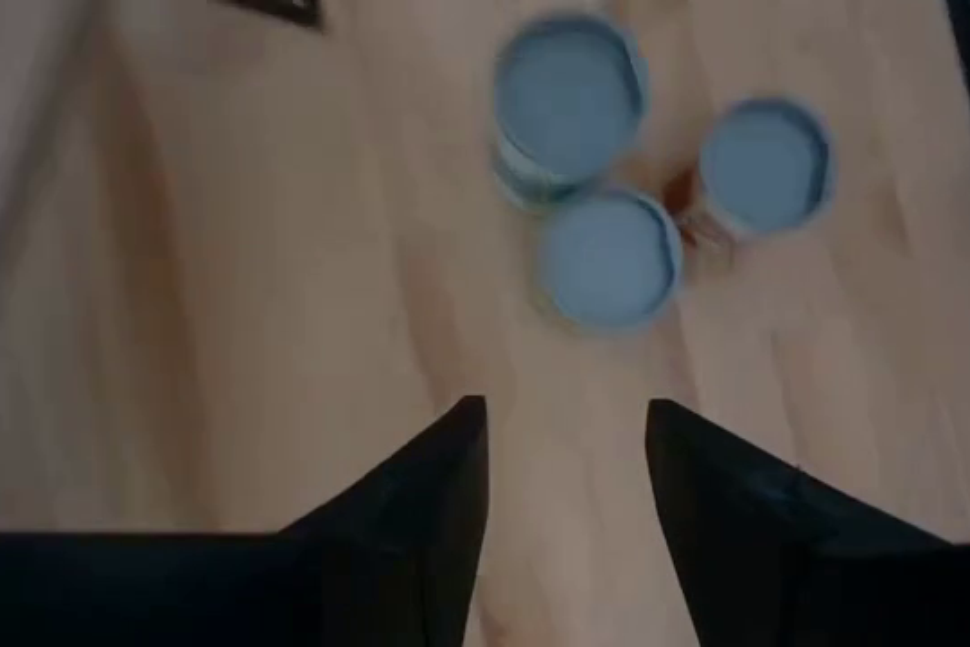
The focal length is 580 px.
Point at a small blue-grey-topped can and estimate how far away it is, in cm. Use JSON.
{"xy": [572, 65], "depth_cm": 23.7}
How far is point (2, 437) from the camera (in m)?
0.286
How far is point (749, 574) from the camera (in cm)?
7.0
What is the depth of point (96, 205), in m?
0.295
